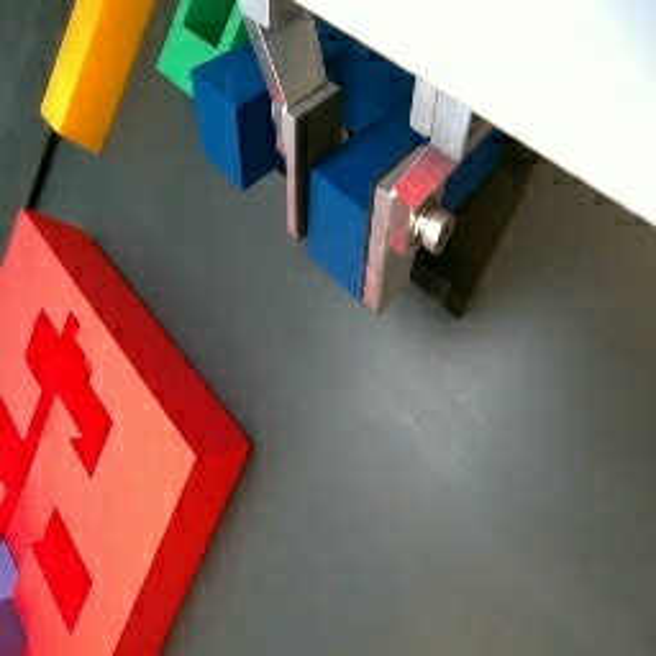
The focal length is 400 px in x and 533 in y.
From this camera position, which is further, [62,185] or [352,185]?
[62,185]

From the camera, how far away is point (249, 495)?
10.21 inches

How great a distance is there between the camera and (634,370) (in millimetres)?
173

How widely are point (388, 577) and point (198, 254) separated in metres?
0.205

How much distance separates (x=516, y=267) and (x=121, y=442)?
0.232 metres

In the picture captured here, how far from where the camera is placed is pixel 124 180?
34.0 centimetres

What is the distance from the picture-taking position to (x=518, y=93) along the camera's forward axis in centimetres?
6.5

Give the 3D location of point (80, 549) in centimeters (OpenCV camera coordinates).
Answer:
(-15.1, 10.3, 25.0)

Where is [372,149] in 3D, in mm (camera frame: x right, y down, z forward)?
(20, -53, 155)

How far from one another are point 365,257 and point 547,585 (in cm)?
14.4

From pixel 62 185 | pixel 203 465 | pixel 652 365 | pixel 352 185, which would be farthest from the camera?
pixel 62 185

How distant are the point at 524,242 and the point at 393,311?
70mm

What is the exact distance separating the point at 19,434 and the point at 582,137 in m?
0.371

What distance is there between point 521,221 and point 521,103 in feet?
0.487

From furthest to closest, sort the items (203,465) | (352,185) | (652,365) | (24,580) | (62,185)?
(62,185) > (24,580) > (203,465) > (652,365) > (352,185)

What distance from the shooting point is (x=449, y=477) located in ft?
0.672

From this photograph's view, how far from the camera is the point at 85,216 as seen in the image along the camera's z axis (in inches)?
14.24

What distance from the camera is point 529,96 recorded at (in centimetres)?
6.4

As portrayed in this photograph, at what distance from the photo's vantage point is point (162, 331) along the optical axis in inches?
11.80

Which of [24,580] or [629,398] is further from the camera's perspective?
[24,580]

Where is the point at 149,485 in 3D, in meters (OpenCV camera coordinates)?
(-0.097, 0.066, 0.227)

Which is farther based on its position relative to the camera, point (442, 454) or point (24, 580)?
point (24, 580)

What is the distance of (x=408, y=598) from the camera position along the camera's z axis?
8.25 inches
